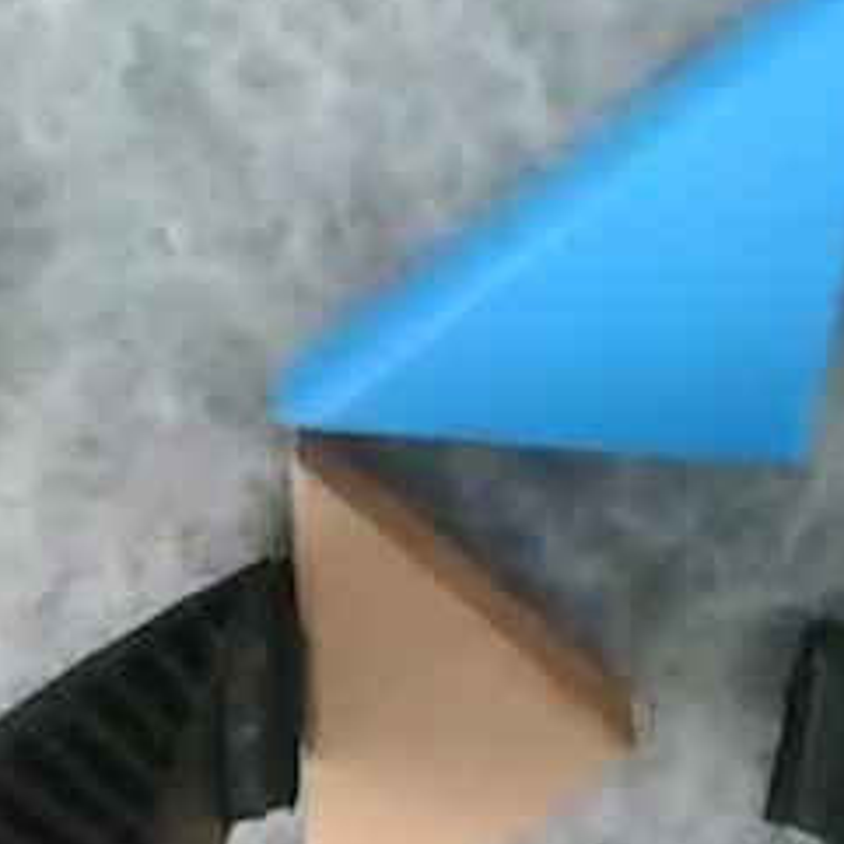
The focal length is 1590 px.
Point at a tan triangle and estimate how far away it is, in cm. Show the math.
Pixel: (432, 733)
Edge pixels: (301, 704), (626, 692)
Apparent size = √((626 − 301)² + (704 − 692)²) = 325 px
Actual size ≈ 2.5 cm
Depth = focal length × actual size ÷ apparent size = 1590 × 2.5 ÷ 325 = 12.2 cm
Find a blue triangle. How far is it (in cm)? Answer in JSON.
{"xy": [642, 264], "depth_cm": 9.6}
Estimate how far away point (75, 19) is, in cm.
10.0
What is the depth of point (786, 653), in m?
0.121
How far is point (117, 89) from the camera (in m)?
0.102
